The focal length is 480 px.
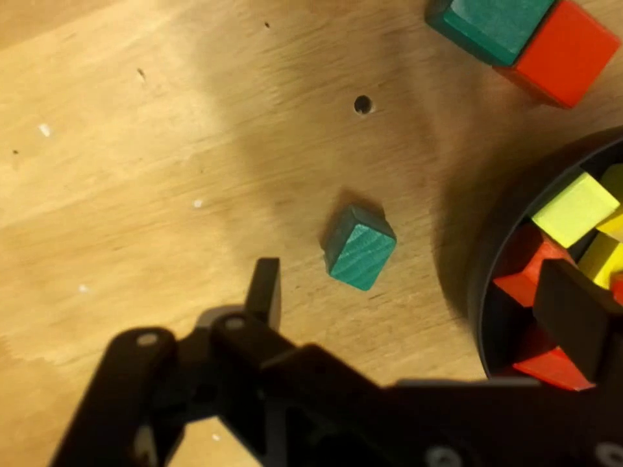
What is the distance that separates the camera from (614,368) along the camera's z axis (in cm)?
8.9

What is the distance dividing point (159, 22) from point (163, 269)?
0.423 ft

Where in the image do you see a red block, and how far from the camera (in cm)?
(569, 56), 21.4 cm

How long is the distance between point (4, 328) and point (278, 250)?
6.48 inches

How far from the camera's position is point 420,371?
0.304 meters

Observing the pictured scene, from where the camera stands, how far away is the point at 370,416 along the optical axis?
3.00 inches

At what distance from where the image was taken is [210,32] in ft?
0.760

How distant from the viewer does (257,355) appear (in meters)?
0.101

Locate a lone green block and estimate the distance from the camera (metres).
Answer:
(359, 250), 0.237 metres

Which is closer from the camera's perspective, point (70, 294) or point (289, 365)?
point (289, 365)

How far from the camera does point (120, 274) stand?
27.3 cm

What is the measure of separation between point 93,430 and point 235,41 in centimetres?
19.8

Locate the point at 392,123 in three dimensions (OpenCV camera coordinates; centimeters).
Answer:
(4.3, -5.8, 25.0)

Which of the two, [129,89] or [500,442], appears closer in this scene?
[500,442]

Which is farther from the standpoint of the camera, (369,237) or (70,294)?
(70,294)

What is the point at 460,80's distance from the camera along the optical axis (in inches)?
9.58

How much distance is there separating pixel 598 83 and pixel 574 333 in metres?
0.173

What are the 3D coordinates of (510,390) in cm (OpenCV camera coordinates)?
(3.9, 3.1, 9.3)

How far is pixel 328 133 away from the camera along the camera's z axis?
9.85 inches

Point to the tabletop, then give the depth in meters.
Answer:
[73, 213], 0.260 meters
